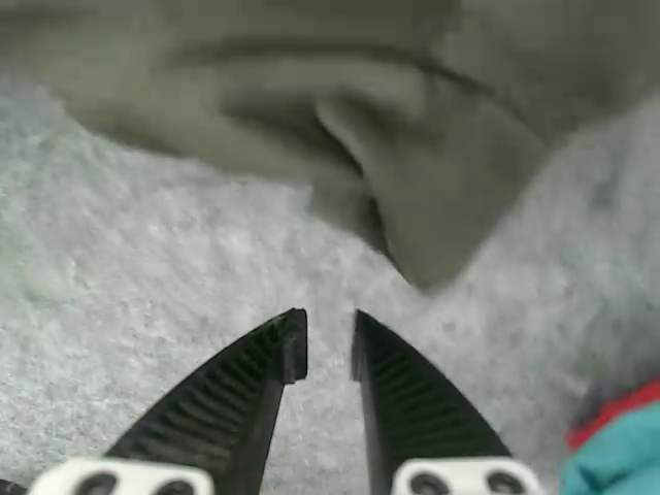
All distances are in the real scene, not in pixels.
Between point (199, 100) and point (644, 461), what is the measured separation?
174 millimetres

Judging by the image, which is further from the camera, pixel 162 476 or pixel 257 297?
pixel 257 297

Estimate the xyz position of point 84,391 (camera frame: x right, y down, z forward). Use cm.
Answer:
(-10.8, 6.0, 19.6)

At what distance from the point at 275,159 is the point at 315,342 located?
7.3 centimetres

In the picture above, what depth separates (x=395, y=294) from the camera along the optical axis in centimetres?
16.2

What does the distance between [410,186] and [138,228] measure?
9.0 centimetres

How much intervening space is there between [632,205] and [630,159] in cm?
1.5

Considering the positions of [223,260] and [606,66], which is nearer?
[606,66]

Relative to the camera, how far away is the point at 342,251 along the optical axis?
154 millimetres

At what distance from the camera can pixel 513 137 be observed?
13.2 cm

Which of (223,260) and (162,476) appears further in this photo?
(223,260)

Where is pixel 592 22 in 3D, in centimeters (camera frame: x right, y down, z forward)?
(6.3, -5.7, 11.7)

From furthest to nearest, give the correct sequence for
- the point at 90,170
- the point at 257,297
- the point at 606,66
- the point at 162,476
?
the point at 257,297, the point at 90,170, the point at 606,66, the point at 162,476

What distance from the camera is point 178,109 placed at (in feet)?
0.427

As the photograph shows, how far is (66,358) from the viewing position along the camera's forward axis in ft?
0.612

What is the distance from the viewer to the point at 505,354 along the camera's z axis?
173mm

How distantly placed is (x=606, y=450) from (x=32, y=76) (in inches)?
8.30

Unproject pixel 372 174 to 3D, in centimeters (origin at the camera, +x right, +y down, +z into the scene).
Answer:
(1.0, -2.2, 13.8)

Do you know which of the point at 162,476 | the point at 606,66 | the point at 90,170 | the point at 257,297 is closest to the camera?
the point at 162,476

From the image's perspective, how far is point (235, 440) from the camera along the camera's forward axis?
0.277 feet

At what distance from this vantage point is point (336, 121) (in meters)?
0.131

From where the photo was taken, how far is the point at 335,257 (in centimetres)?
15.6

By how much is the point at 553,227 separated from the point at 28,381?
212 mm
